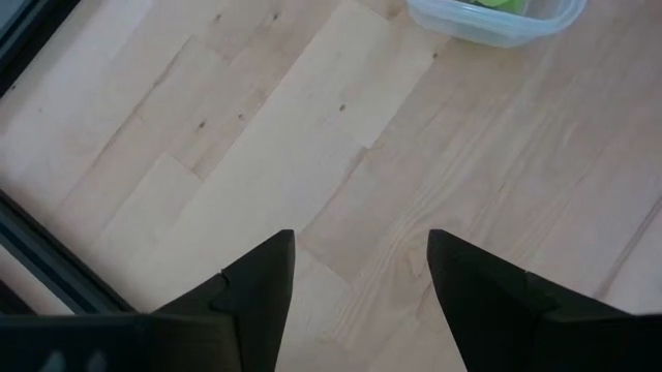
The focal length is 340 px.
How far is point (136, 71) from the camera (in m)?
0.291
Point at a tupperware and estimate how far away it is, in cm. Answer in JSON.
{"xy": [497, 19], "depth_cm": 21.4}
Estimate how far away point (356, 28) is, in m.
0.275
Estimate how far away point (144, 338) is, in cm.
3.5
